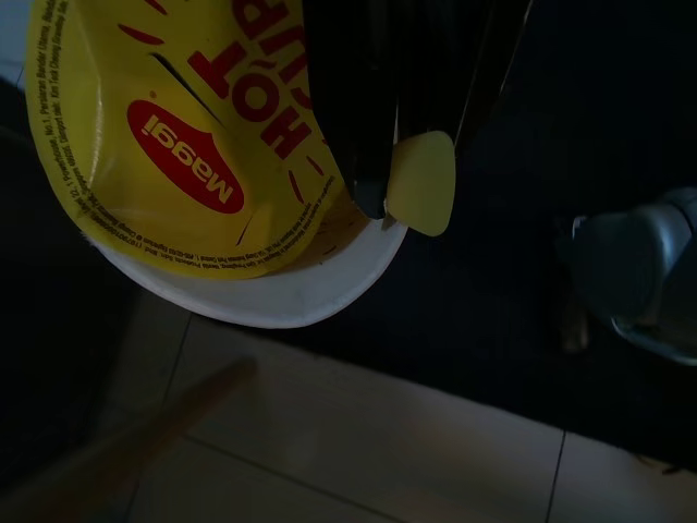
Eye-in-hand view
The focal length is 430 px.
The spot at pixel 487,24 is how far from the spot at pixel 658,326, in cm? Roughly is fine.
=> About 29 centimetres, straight-line.
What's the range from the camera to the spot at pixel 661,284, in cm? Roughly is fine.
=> About 26 centimetres from the camera.
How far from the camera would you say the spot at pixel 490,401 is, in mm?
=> 627 millimetres or so.
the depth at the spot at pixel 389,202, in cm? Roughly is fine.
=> Approximately 8 centimetres.
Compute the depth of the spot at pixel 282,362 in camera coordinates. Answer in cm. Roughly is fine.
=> Approximately 73 centimetres.
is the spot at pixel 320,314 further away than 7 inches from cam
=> No.
